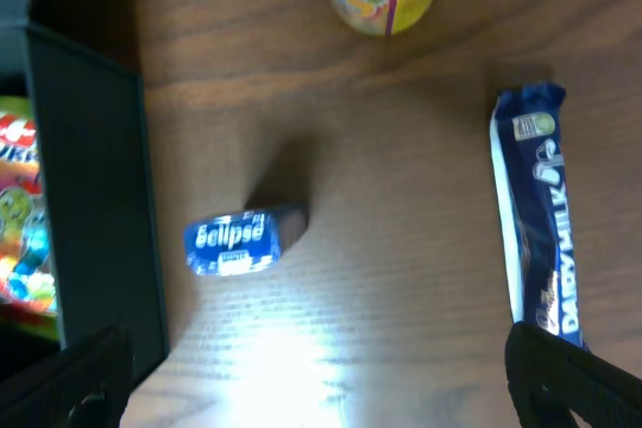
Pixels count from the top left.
The dark blue chocolate bar wrapper seen at column 524, row 128 is the target. How far do I shift sideways and vertically to align, in cm? right 10.2 centimetres and up 3.1 centimetres
Does the small blue packet seen at column 239, row 241 lie left or right of the jaws? left
how far till the fingertips are even with the dark blue chocolate bar wrapper seen at column 524, row 128
[cm] about 11.5 centimetres
i need the depth for the small blue packet seen at column 239, row 241
[cm] about 15.4 centimetres
